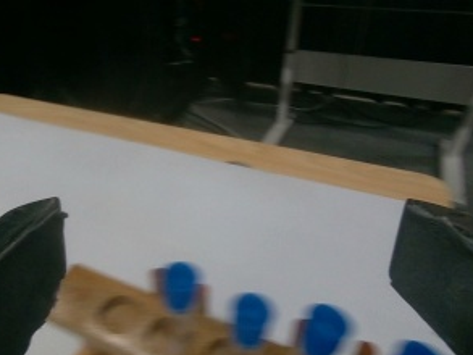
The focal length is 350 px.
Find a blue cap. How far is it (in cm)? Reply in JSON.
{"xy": [251, 307], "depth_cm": 13.5}
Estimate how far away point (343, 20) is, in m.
1.632
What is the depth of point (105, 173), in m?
0.433
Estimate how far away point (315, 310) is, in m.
0.132
